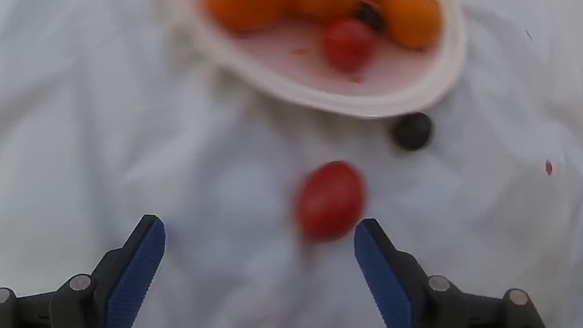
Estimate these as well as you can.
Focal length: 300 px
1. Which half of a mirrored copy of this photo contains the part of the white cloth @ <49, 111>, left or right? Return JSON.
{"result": "right"}
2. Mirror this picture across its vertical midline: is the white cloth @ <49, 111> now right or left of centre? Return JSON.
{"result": "right"}
